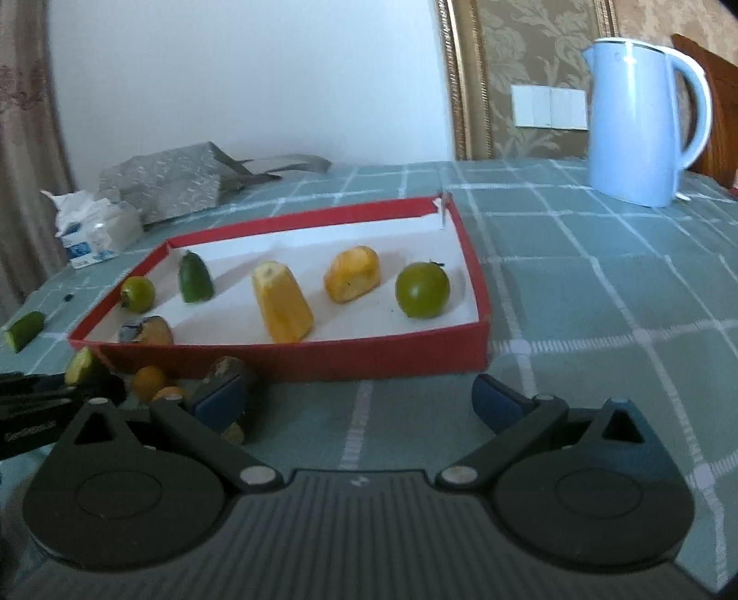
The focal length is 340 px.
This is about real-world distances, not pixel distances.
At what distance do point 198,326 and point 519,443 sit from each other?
0.828 ft

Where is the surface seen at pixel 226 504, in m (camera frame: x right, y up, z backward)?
(-0.022, -0.036, -0.047)

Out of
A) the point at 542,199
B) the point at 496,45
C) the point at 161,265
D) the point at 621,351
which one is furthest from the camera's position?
the point at 496,45

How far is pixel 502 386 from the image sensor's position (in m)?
0.110

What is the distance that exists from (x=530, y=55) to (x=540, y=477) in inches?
29.48

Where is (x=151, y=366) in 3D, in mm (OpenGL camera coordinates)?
(-134, -47, -190)

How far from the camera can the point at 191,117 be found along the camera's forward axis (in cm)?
74.8

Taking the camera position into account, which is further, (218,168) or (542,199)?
(218,168)

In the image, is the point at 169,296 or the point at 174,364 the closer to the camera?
the point at 174,364

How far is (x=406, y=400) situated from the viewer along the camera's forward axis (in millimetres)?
171

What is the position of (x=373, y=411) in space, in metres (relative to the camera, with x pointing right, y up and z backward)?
(0.007, -0.060, -0.169)

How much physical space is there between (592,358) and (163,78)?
1.056 metres

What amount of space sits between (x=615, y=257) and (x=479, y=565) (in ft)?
1.021

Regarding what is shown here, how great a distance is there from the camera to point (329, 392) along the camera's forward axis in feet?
0.605

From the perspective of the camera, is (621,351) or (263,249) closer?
(621,351)

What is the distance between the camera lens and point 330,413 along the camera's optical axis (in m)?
0.171

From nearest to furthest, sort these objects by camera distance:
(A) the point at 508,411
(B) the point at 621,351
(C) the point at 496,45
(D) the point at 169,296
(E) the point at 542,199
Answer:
(A) the point at 508,411 < (B) the point at 621,351 < (D) the point at 169,296 < (E) the point at 542,199 < (C) the point at 496,45

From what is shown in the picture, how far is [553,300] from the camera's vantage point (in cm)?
21.7

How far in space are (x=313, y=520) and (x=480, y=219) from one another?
1.158 feet

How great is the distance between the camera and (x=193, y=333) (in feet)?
0.818

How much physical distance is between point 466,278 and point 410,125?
59.9 centimetres

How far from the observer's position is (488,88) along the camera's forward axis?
0.559 meters

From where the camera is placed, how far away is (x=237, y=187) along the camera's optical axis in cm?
60.6
